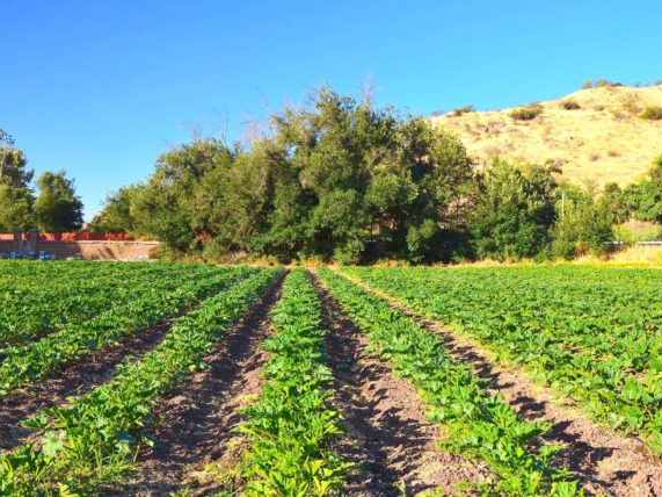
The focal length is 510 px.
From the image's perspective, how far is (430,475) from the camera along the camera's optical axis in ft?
15.6

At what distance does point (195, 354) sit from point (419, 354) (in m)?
3.60

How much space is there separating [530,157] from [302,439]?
7759cm

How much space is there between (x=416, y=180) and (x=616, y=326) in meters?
30.5

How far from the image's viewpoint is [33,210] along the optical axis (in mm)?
60595

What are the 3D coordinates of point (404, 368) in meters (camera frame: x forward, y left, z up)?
(7.36, -1.05, -1.73)

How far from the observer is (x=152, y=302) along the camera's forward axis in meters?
13.5

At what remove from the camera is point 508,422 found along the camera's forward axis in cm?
472

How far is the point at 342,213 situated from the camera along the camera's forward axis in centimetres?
3688

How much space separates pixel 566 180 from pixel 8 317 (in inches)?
2585

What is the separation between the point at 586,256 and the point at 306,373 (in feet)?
119

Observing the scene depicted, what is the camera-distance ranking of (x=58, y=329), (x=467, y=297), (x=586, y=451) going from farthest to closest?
(x=467, y=297) > (x=58, y=329) > (x=586, y=451)

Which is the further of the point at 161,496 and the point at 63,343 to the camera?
the point at 63,343

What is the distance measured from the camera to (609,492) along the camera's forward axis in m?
4.48

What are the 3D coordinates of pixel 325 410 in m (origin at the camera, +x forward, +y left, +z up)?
(5.47, 0.06, -1.74)

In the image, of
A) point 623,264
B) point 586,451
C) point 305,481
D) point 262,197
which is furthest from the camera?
point 262,197

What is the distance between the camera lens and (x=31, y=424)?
4604 millimetres

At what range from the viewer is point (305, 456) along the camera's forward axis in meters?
4.33

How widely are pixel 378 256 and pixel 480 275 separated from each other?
48.1 ft

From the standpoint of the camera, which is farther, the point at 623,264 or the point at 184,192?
the point at 184,192

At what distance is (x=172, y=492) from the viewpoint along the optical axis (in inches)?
173

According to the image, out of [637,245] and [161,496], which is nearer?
[161,496]

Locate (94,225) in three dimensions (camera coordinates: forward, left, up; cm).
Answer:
(6266, 2975, 285)
